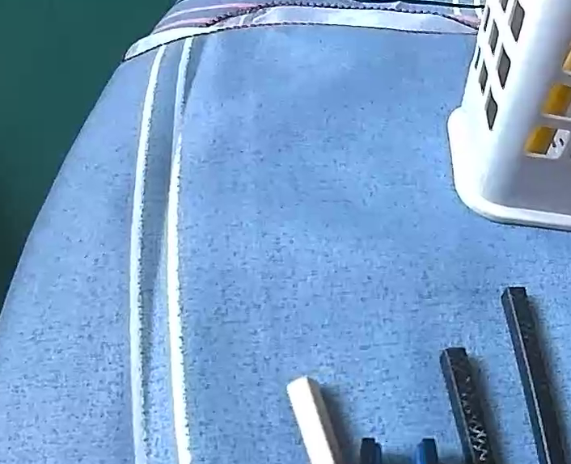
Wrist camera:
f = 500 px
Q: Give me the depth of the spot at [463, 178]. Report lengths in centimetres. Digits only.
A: 18.2
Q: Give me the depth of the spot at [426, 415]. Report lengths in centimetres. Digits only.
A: 12.8
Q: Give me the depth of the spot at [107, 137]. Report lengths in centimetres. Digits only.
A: 20.6
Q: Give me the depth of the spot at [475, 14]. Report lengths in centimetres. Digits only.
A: 26.8
